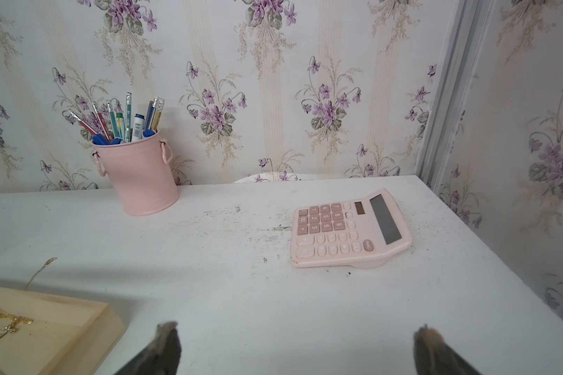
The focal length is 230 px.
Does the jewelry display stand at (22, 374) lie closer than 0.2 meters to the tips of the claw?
no
